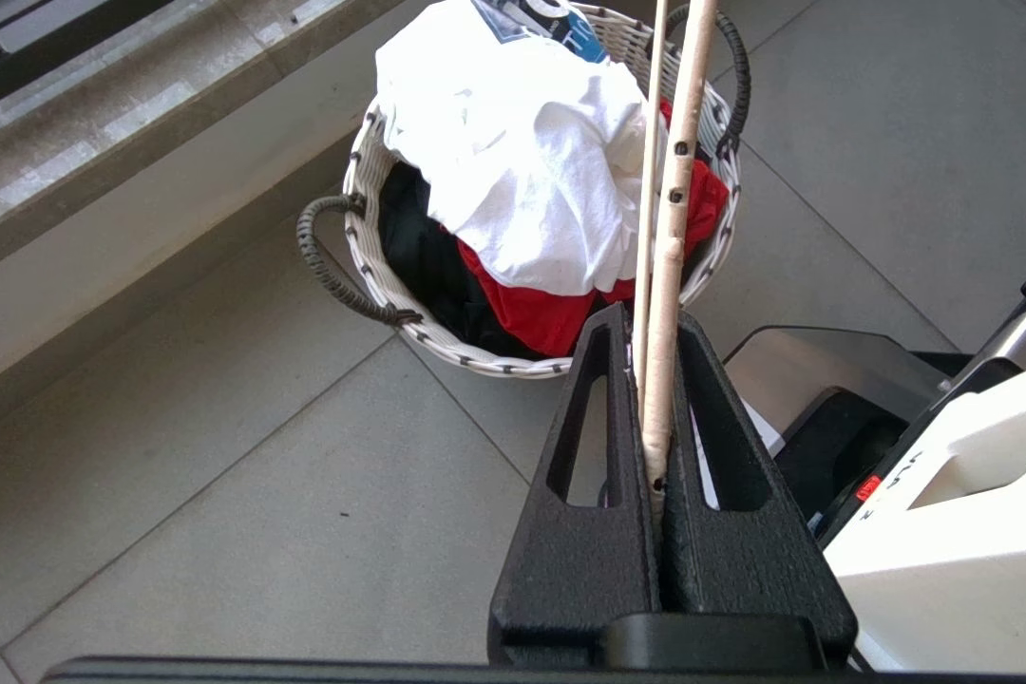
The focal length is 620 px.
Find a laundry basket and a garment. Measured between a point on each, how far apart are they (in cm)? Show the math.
Laundry basket: at (388, 305), depth ≈ 52.6 cm
Garment: at (510, 117), depth ≈ 47.7 cm
Offset across the image ≈ 17.9 cm
Depth offset = 52.6 - 47.7 = 4.9 cm
Distance = √(offset across the image² + depth offset²) = √(17.9² + 4.9²) = 18.6 cm
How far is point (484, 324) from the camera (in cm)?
58.5
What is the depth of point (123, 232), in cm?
69.9
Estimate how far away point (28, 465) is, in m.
0.772
